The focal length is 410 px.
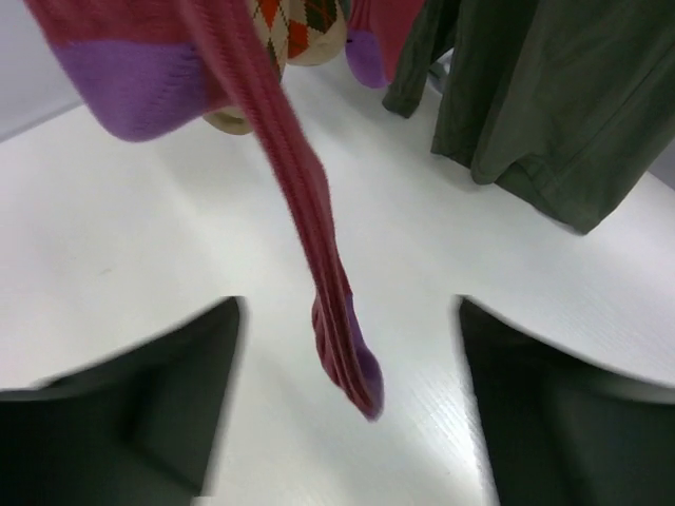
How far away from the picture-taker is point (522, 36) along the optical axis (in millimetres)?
322

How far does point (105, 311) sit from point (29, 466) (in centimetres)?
37.1

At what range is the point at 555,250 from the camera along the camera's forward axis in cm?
39.7

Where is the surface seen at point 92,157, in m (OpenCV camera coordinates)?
(-0.290, -0.111, 0.472)

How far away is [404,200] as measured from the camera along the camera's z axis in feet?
1.407

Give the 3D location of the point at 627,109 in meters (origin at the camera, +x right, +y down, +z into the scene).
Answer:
(0.208, -0.106, 0.298)

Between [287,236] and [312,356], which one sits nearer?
[312,356]

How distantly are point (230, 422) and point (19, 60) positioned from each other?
0.477 meters

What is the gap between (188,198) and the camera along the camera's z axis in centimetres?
44.0

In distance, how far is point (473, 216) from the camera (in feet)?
1.368

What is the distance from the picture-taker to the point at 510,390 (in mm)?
102

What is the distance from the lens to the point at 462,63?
0.367 m

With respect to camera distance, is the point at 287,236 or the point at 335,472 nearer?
the point at 335,472

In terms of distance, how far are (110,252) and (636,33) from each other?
1.533 ft

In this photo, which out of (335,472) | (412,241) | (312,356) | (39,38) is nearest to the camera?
(335,472)

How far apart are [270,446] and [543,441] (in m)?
0.285

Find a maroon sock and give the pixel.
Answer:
(306, 211)

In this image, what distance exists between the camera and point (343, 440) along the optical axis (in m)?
0.326
